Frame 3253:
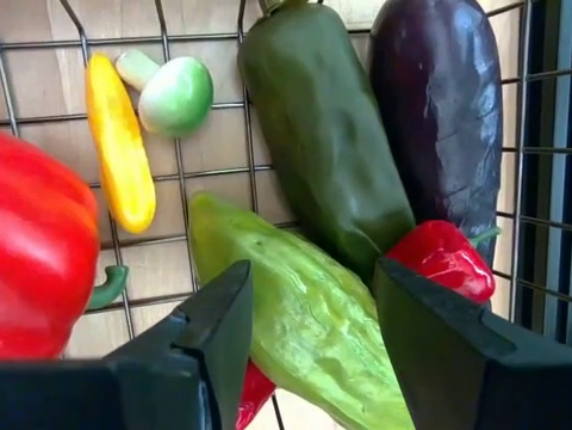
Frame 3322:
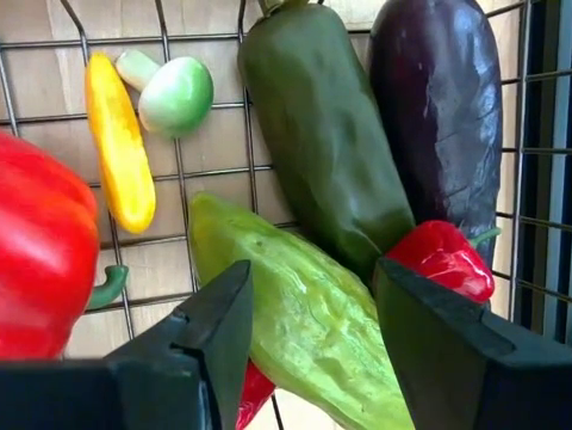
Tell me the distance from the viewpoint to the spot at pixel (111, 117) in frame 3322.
approx. 134 millimeters
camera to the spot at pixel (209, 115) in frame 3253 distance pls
approx. 155 millimeters
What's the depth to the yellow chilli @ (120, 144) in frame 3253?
approx. 135 millimeters
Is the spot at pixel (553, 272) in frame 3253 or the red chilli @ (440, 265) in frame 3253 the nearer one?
the red chilli @ (440, 265) in frame 3253
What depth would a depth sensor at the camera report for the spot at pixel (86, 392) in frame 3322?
approx. 35 millimeters
